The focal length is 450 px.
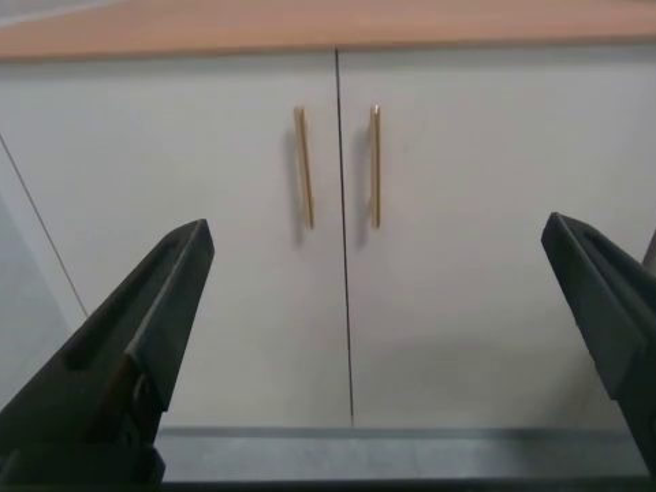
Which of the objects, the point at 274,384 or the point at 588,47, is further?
the point at 274,384

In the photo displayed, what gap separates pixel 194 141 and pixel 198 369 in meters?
0.411

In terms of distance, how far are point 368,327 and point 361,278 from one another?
98mm

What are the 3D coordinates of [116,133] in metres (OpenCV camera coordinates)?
(-0.249, -0.133, 0.537)

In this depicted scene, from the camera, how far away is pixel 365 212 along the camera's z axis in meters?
0.577

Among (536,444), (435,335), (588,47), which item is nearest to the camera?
(588,47)

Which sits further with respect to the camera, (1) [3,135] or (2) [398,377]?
(2) [398,377]

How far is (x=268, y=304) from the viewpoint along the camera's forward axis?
674 mm

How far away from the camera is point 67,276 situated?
667 mm

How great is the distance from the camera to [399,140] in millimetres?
519

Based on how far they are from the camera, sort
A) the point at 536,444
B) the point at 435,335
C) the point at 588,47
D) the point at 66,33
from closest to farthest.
the point at 588,47
the point at 66,33
the point at 435,335
the point at 536,444

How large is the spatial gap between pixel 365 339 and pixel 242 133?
0.370 m

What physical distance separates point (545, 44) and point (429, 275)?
0.318 metres

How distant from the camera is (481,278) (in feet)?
2.054

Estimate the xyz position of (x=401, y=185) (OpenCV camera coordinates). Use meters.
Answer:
(0.092, -0.076, 0.552)

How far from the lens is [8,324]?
0.617 meters

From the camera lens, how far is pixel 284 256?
0.623 m

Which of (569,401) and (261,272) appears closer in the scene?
(261,272)

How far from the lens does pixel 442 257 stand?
0.610m

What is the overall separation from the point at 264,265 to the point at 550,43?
1.438 feet

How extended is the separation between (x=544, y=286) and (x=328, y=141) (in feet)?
1.230

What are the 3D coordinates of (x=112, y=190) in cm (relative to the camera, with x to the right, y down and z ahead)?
(-27.5, -7.1, 58.1)

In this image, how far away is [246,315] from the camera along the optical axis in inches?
27.10
